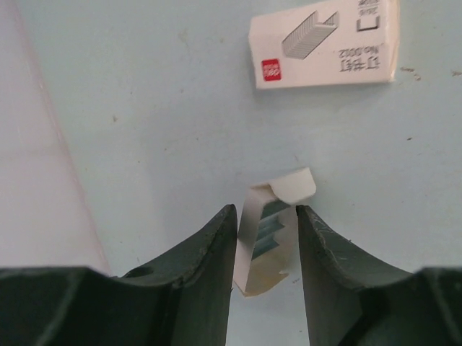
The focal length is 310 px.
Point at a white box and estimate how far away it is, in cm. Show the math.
Pixel: (323, 43)
Edges: (250, 47), (398, 39)
Span in the image = √((398 − 250)² + (47 − 39)²) = 148 px
Real span ≈ 5.6 cm
Distance = focal length × real span / span in the image = 310 × 5.6 / 148 = 11.7 cm
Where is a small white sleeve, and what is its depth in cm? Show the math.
Pixel: (284, 189)
Edges: (246, 296), (287, 175)
Span in the image = √((287 − 246)² + (296 − 175)²) = 128 px
Real span ≈ 6.1 cm
Distance = focal length × real span / span in the image = 310 × 6.1 / 128 = 14.8 cm
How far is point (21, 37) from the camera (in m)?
0.258
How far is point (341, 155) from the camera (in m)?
0.138
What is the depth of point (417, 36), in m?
0.110
